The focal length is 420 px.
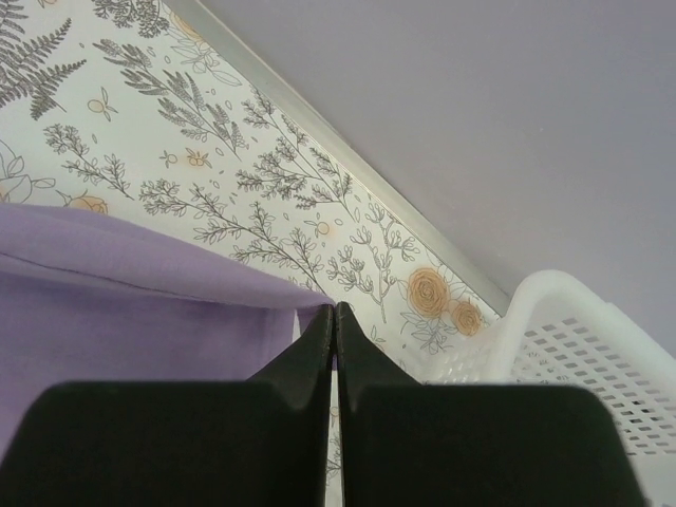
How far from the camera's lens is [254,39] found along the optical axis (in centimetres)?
30.8

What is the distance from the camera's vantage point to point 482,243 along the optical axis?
0.342 m

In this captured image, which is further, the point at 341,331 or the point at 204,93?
the point at 204,93

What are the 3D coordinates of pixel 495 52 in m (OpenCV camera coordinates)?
(0.086, -0.112, 0.224)

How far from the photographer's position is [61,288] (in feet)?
0.699

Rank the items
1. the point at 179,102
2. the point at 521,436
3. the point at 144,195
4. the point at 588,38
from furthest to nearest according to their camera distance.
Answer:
the point at 179,102 → the point at 144,195 → the point at 588,38 → the point at 521,436

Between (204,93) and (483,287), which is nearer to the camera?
(204,93)

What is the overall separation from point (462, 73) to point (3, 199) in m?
0.263

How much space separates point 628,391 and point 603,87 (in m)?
0.198

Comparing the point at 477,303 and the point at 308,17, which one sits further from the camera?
the point at 477,303

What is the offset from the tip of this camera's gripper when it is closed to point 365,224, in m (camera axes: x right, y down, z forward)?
(0.022, -0.044, 0.161)

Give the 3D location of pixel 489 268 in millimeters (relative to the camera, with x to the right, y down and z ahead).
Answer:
(129, 9, 352)

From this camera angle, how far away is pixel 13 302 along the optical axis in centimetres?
20.5

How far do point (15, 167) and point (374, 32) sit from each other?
0.219 m

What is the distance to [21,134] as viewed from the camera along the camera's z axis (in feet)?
0.744

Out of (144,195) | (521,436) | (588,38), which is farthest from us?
(144,195)

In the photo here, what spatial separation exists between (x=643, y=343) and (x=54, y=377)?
1.088ft

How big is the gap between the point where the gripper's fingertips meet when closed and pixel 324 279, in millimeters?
136

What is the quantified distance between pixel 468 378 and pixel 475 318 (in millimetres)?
110

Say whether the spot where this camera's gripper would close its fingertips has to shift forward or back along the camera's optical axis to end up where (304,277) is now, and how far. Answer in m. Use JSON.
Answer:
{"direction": "forward", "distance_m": 0.131}

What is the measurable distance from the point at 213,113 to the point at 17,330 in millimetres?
171

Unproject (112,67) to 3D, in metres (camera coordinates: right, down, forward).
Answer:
(-0.141, -0.119, 0.257)

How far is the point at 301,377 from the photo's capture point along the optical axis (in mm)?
82

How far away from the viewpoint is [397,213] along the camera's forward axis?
33.0 cm

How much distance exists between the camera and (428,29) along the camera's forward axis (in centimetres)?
23.4

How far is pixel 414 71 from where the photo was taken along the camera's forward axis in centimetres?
25.9

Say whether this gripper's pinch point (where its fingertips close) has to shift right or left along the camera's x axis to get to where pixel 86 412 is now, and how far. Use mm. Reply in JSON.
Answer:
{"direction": "left", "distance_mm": 19}
